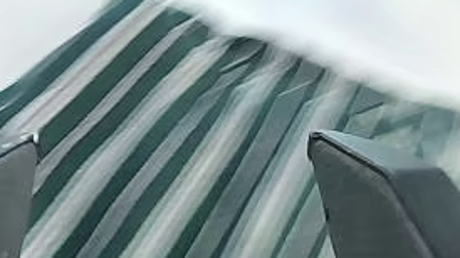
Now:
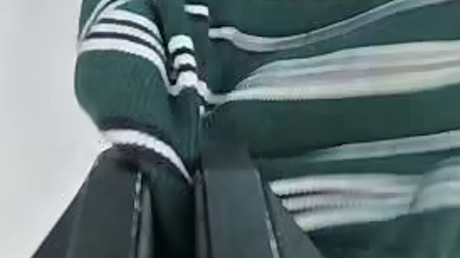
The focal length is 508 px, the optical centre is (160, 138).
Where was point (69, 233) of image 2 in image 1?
on the gripper
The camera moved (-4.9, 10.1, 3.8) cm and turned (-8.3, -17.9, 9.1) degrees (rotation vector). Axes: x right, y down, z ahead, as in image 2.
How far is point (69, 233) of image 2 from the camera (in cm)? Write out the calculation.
In image 1: it moves with the camera, so can't triangulate
Depth ≈ 6.4 cm
